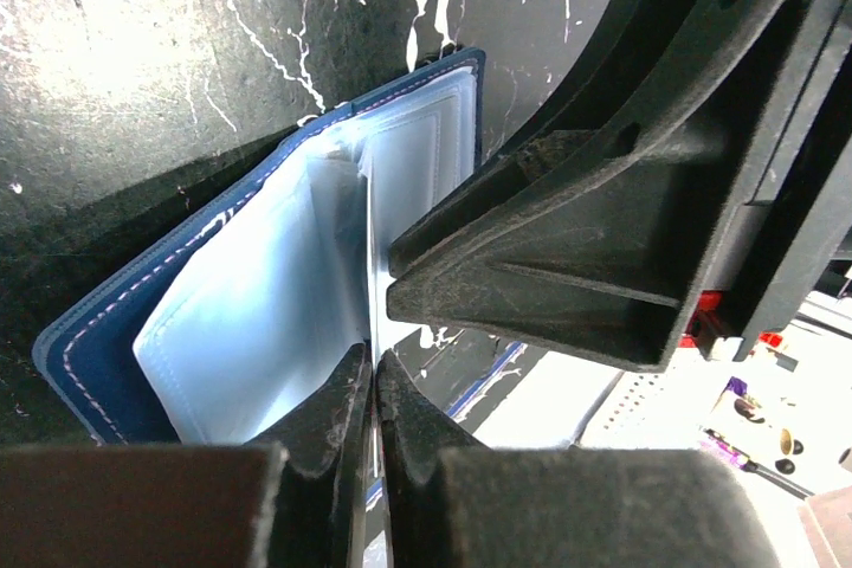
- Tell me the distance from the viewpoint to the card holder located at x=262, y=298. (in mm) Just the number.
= 143
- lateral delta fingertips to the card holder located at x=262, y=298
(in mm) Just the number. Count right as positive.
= -30
